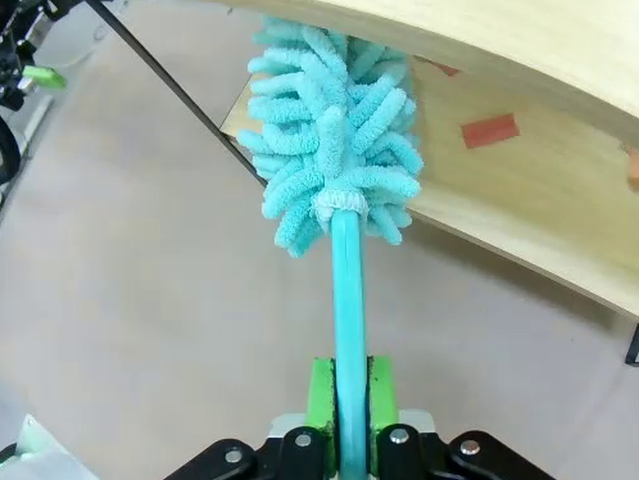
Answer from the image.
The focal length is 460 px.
### For this image, determine the depth of pixel [543, 220]. Round it.
Approx. 27 cm

### I'd like the distance from the camera to pixel [348, 82]. Round it.
Approx. 15 cm

### How far apart, point to point, are the fluffy teal chenille duster seen at [331, 162] and pixel [607, 153]? Round it.
Approx. 24 cm

### Guess how far pixel [438, 100] is from the lens. Round it.
Approx. 31 cm

### How far does pixel [348, 82] sit from pixel [361, 185]? Round it.
Approx. 4 cm

